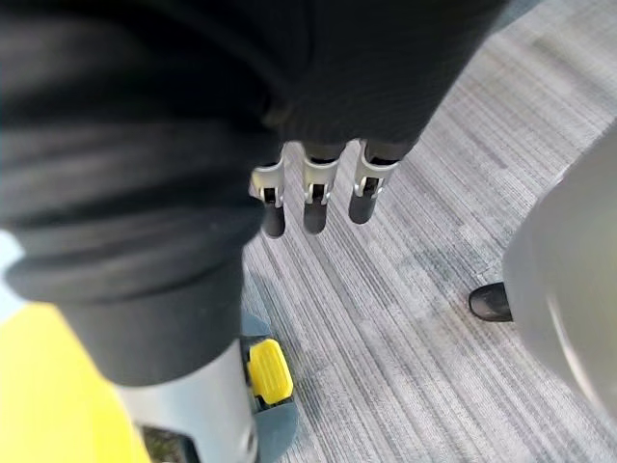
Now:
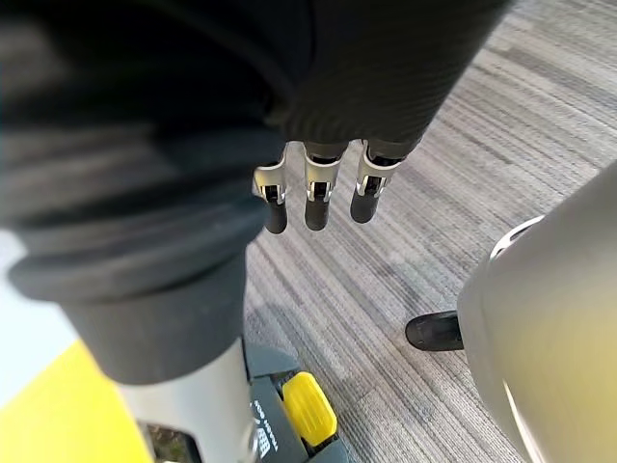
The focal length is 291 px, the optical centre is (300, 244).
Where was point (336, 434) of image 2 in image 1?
[292, 397]
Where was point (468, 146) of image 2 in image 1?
[466, 144]
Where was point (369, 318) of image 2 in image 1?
[339, 300]
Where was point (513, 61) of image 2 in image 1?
[533, 57]
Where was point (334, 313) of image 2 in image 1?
[308, 290]
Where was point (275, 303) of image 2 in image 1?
[258, 273]
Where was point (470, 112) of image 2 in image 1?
[477, 107]
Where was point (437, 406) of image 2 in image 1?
[384, 388]
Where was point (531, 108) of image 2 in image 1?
[540, 112]
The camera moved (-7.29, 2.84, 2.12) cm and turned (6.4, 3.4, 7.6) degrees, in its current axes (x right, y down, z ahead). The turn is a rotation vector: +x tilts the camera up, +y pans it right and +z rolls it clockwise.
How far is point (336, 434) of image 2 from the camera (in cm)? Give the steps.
Same point in image 1: (292, 397)
Lens distortion: small
With the camera's turn undone = (292, 397) rotated by (-6.4, -3.4, -7.6) degrees = (298, 442)
Parallax in x = 298 - 336 = -38 px
Pixels from centre = 298 - 300 = -2 px
Depth = (focal length × move right - pixels from centre × move ahead) / parallax = (291 × (-7.29) - (-2) × 2.12) / (-38) = (-2121.39 - (-4.24)) / (-38) = -2117.15 / (-38) = 55.7 cm
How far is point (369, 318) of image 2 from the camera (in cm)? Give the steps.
Same point in image 1: (339, 300)
Lens distortion: small
With the camera's turn undone = (339, 300) rotated by (-6.4, -3.4, -7.6) degrees = (332, 329)
Parallax in x = 332 - 369 = -37 px
Pixels from centre = 332 - 300 = 32 px
Depth = (focal length × move right - pixels from centre × move ahead) / parallax = (291 × (-7.29) - 32 × 2.12) / (-37) = (-2121.39 - 67.84) / (-37) = -2189.23 / (-37) = 59.2 cm
